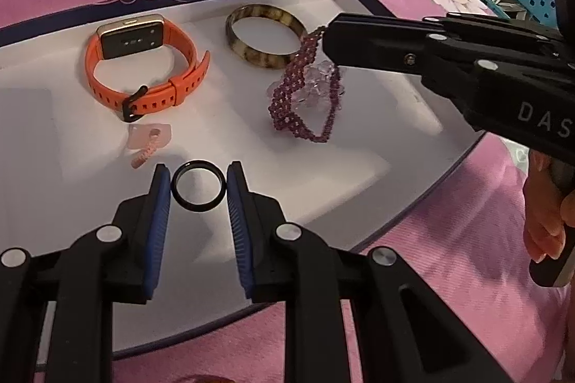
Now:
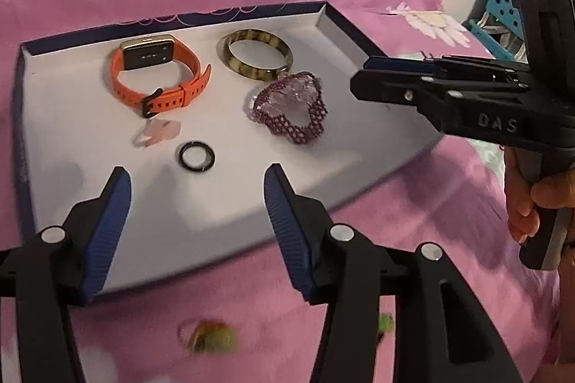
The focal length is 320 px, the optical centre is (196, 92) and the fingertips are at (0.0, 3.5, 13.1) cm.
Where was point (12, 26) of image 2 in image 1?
out of view
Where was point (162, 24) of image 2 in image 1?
[150, 1]
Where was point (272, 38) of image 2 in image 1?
[284, 14]
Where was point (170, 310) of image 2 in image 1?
[161, 369]
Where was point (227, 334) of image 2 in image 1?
out of view
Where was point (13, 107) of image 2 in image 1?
out of view
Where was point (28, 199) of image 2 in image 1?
out of view
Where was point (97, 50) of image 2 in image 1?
[71, 36]
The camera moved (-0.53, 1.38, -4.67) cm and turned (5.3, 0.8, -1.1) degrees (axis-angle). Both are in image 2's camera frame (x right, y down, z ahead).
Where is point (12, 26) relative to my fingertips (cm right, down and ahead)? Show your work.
In image 1: out of view, so can't triangulate
Depth by eye ≈ 27.7 cm
Right of the camera ≈ -18.4 cm
Down from the camera ≈ -6.6 cm
From the fingertips = (right, down, depth) − fingertips = (-18.4, -6.6, 27.7) − (0.0, 3.5, 13.1) = (-18.4, -10.1, 14.6) cm
If I closed now, would that point be between the fingertips? no
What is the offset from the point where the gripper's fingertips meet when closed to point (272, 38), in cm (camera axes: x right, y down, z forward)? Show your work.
In image 1: (284, 14)
Lens distortion: too large to triangulate
Depth by eye ≈ 28.8 cm
Right of the camera ≈ 7.1 cm
Down from the camera ≈ -5.0 cm
From the fingertips = (right, down, depth) − fingertips = (7.1, -5.0, 28.8) − (0.0, 3.5, 13.1) = (7.1, -8.5, 15.7) cm
If I closed now, would that point be between the fingertips? no
